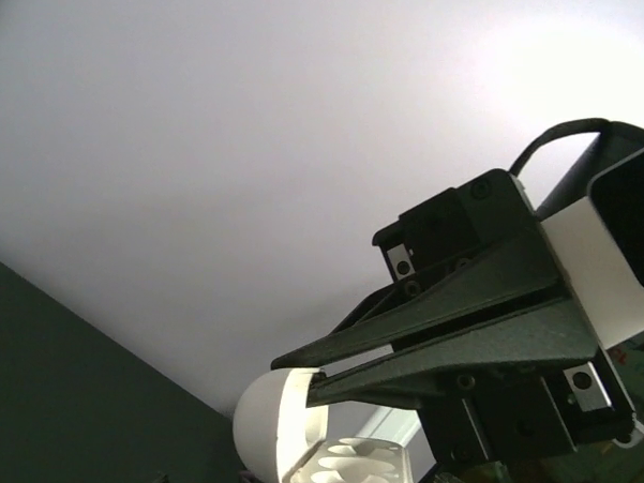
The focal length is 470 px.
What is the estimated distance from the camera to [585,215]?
0.159 meters

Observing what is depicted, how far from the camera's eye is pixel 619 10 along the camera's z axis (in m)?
0.628

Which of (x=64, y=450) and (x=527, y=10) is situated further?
(x=527, y=10)

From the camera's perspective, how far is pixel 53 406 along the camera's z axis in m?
0.539

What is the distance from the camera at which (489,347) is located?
0.134m

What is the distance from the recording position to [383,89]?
2.159 feet

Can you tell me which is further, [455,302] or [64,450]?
[64,450]

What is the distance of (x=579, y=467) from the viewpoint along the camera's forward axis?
104.07 inches

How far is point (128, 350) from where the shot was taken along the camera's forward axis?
2.347 ft

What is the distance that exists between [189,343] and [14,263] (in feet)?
1.005

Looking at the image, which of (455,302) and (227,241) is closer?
(455,302)

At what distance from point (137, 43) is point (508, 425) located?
0.694 meters

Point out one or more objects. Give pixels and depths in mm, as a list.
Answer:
- open white charging case (270,432): 97 mm

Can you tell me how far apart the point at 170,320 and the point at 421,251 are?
61.9cm

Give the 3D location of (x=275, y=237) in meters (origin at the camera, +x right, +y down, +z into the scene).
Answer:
(-0.071, -0.007, 0.707)

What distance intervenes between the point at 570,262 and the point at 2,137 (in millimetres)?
806

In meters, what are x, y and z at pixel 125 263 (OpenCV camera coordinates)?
(-0.307, 0.035, 0.716)

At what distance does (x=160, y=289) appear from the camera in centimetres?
72.3
